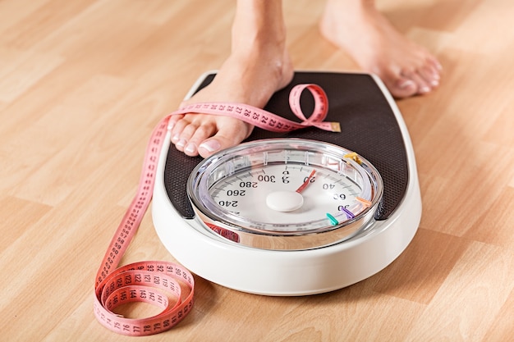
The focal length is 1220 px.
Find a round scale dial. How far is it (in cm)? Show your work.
Pixel: (286, 194)
Edge pixels: (189, 194), (381, 193)
Size in pixels = √((381 − 189)² + (194 − 193)²) = 192 px
Actual size ≈ 20.6 cm
Depth = focal length × actual size / size in pixels = 1220 × 20.6 / 192 = 130.9 cm
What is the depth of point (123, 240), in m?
1.37
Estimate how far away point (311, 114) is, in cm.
150.2
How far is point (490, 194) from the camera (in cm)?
145.1
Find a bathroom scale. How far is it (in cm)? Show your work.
Pixel: (295, 194)
Edge pixels: (162, 241), (413, 152)
Size in pixels = √((413 − 162)² + (241 − 152)²) = 266 px
Actual size ≈ 28.5 cm
Depth = focal length × actual size / size in pixels = 1220 × 28.5 / 266 = 130.7 cm
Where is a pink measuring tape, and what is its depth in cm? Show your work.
Pixel: (172, 274)
Edge pixels: (103, 323), (298, 84)
Size in pixels = √((298 − 103)² + (323 − 84)²) = 308 px
Actual size ≈ 32.7 cm
Depth = focal length × actual size / size in pixels = 1220 × 32.7 / 308 = 129.5 cm
